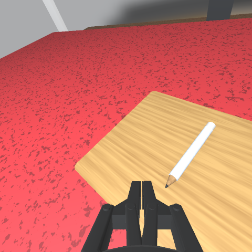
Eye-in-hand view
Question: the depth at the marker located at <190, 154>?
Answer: 21.1cm

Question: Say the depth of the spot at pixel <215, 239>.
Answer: 15.3cm

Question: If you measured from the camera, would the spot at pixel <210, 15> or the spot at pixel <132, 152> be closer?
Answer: The spot at pixel <132, 152>

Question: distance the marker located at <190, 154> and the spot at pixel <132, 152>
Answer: 10.1cm

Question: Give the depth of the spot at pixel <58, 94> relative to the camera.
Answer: 46.9cm

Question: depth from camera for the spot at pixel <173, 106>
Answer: 30.9cm

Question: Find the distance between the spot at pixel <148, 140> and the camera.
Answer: 26.6cm

